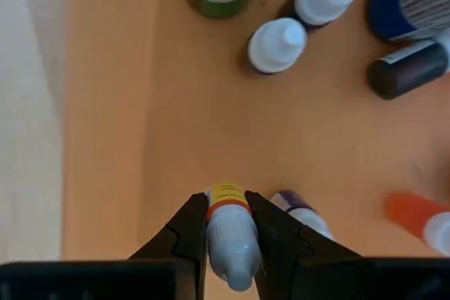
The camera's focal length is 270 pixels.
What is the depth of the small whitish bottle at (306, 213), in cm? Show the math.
True size ≈ 2.9 cm
Endpoints: (276, 192), (327, 227)
Apparent size = √((327 − 276)² + (227 − 192)²) = 62 px
Distance from the camera = focal length × true size / apparent size = 270 × 2.9 / 62 = 12.6 cm
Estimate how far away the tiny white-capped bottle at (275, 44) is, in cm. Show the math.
True size ≈ 1.8 cm
Endpoints: (259, 27), (293, 62)
Apparent size = √((293 − 259)² + (62 − 27)²) = 49 px
Distance from the camera = focal length × true size / apparent size = 270 × 1.8 / 49 = 9.9 cm
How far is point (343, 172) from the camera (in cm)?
14.1
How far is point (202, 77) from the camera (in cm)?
13.3
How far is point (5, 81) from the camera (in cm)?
13.5
